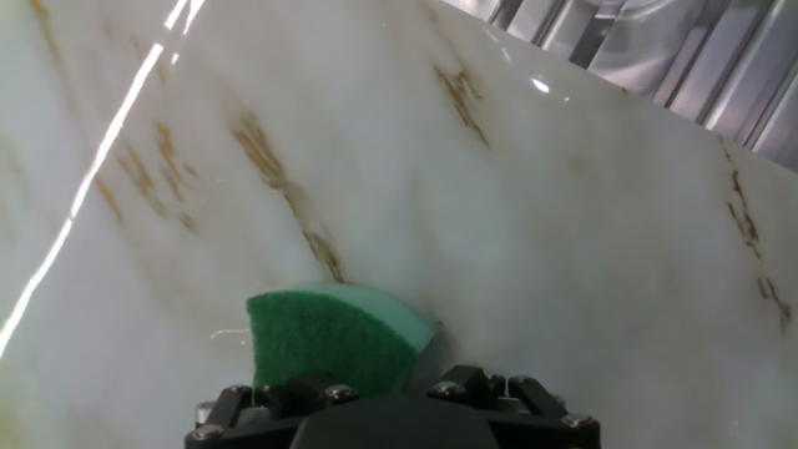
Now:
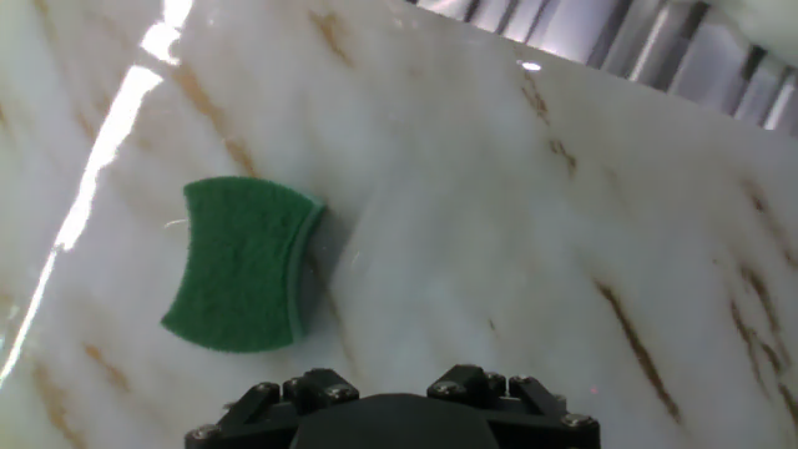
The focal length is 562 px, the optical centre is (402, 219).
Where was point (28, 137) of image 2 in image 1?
[22, 193]
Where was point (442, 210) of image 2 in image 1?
[602, 357]
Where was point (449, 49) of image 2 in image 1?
[634, 138]
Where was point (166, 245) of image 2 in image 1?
[214, 362]
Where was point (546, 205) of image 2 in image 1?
[747, 367]
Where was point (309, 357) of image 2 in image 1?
out of view
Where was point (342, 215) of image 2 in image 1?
[462, 348]
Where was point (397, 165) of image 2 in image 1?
[545, 289]
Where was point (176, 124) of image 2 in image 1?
[238, 198]
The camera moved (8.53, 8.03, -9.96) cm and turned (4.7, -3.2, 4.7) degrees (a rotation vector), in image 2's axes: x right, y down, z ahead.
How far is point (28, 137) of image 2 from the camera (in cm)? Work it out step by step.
Same point in image 1: (22, 193)
Lens distortion: small
Corrected for the turn = (22, 193) rotated by (-4.7, 3.2, -4.7) degrees = (67, 268)
Disparity in y = 268 - 137 = 131 px
Pixels from centre = 268 - 219 = 49 px
Depth = (focal length × move down - pixels from centre × move ahead) / disparity = (562 × 8.03 - 49 × (-9.96)) / 131 = (4512.86 - (-488.04)) / 131 = 5000.9 / 131 = 38.2 cm
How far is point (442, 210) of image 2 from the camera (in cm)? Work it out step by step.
Same point in image 1: (602, 357)
Lens distortion: small
Corrected for the turn = (602, 357) rotated by (-4.7, 3.2, -4.7) degrees = (656, 392)
Disparity in x = 656 - 442 = 214 px
Pixels from centre = 656 - 402 = 254 px
Depth = (focal length × move right - pixels from centre × move ahead) / disparity = (562 × 8.53 - 254 × (-9.96)) / 214 = (4793.86 - (-2529.84)) / 214 = 7323.7 / 214 = 34.2 cm
